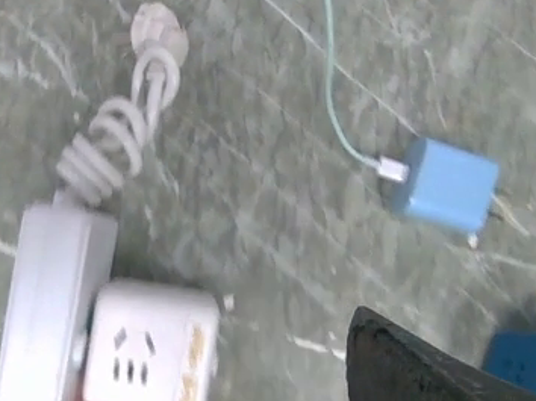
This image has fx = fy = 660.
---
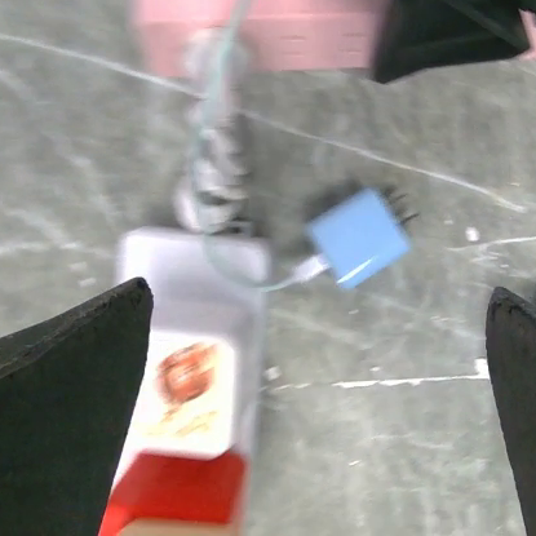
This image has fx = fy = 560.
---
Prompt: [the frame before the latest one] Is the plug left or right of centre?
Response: left

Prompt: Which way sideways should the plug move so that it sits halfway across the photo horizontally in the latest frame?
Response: left

